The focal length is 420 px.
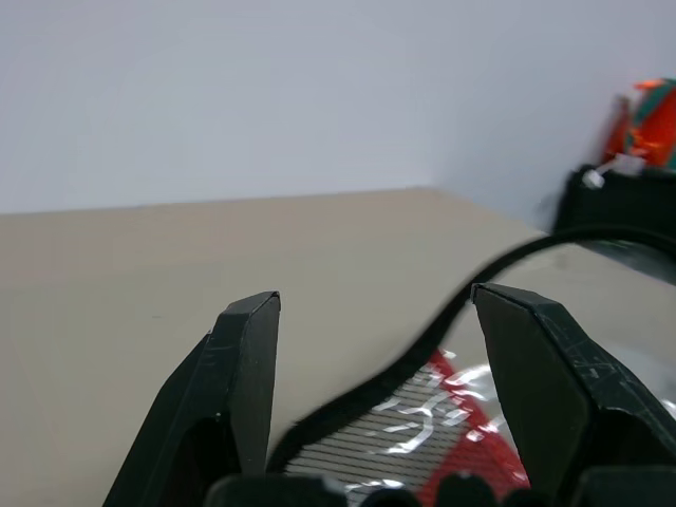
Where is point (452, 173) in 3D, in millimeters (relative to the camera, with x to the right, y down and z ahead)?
(246, -183, 882)

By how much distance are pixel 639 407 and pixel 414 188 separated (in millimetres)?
781

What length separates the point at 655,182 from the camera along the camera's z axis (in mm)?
956

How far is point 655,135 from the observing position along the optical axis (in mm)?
974

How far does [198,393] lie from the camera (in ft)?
0.21

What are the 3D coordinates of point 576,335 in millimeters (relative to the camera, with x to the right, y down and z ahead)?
(41, 13, 71)

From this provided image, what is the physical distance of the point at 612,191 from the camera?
1023mm

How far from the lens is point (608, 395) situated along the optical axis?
0.06m

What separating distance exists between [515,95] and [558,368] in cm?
95.6

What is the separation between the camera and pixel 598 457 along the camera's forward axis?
6.3cm

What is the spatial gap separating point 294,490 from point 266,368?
0.04 m

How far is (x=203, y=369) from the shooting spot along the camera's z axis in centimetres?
6.7

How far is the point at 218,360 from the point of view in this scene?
0.07 m

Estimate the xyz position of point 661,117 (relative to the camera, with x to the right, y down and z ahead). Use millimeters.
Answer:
(762, -335, 957)

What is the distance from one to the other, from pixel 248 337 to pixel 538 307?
0.05m

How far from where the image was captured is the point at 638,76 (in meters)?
1.04

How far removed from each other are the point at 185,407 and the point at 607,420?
0.205 feet

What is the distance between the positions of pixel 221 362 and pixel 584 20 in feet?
3.60
